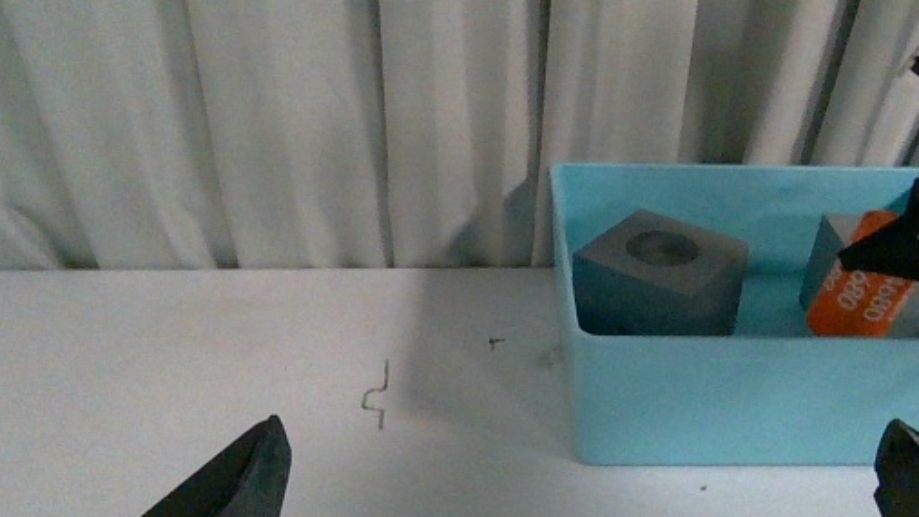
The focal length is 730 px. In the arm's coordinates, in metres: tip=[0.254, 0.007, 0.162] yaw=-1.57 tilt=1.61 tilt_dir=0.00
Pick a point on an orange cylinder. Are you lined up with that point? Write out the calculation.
Orange cylinder: pixel (870, 300)
Spot straight below the gripper: below the image
Gap right in the image ≈ 0.232 m
Gap up in the image ≈ 0.315 m
Image right, in the arm's axes = (cos(yaw), sin(yaw)) = (cos(-1.57), sin(-1.57)) = (0.001, -1.000)
Image up, in the arm's axes = (-sin(yaw), cos(yaw)) = (1.000, 0.001)
Move = gap right × image right + gap up × image up = 0.232 × (0.001, -1.000) + 0.315 × (1.000, 0.001) = (0.315, -0.232) m
Target = tip + move = (0.254, 0.007) + (0.315, -0.232) = (0.569, -0.225) m
Length of the move = √(0.315² + (-0.232)²) = 0.391 m
Lined up (within 0.02 m)? 0.391 ≥ 0.02, so no
